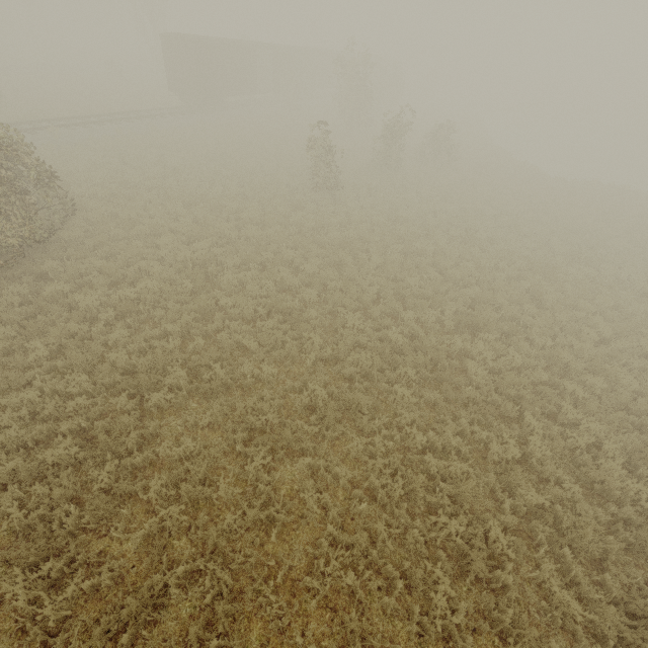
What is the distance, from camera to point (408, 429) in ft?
24.0

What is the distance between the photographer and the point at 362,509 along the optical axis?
618cm

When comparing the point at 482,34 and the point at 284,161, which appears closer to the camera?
the point at 284,161

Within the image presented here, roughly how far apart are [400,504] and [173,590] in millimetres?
4073

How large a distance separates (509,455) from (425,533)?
266cm

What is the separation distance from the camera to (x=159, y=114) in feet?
82.2

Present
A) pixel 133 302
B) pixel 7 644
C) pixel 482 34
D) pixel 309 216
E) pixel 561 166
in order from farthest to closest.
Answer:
pixel 482 34
pixel 561 166
pixel 309 216
pixel 133 302
pixel 7 644

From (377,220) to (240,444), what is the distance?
12799mm

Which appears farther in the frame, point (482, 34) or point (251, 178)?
point (482, 34)

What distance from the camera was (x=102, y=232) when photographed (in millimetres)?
12398

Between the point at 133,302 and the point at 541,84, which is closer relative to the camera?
the point at 133,302

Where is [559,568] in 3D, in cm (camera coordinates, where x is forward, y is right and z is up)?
(599, 435, -452)

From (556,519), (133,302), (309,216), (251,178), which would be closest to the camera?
(556,519)

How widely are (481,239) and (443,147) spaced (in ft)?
41.5

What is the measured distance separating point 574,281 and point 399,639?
1498 cm

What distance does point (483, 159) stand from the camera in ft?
97.2

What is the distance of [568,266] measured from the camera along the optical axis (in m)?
14.8

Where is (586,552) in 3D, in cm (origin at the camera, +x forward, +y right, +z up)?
(625, 507, -441)

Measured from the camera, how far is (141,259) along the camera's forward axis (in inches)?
456

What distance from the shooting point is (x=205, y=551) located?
5.54 meters

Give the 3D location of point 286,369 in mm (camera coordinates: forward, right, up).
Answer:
(8758, -1026, -1218)

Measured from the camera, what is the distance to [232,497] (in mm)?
6121
